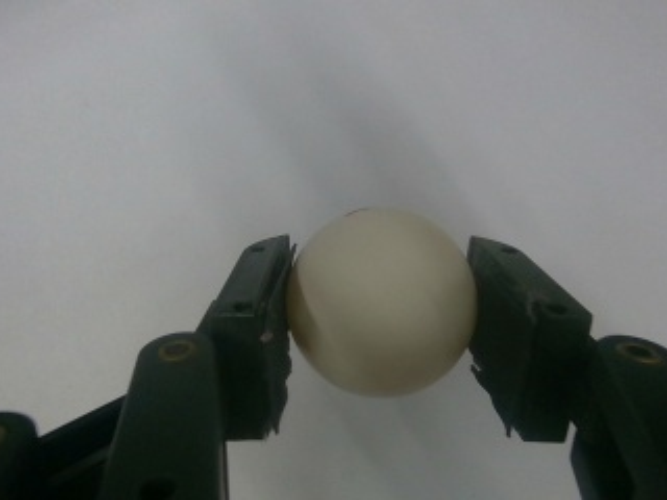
**Question:** How far off is pixel (534,242) from whoever took this picture?
**Answer:** 205 mm

**Question:** Length of the straight line joining pixel (326,178) and pixel (432,126)?
**Answer:** 56 mm

**Question:** Between pixel (432,126) and pixel (46,444), what's closest to the camera?
**Answer:** pixel (46,444)

**Question:** Please compute the straight-line distance between pixel (69,455) and pixel (46,444).
**Answer:** 3 mm

**Question:** Checking: how far is pixel (236,38) from my camera right now?
**Answer:** 201 mm

**Question:** please estimate depth for pixel (326,178)
**Answer:** 195 mm

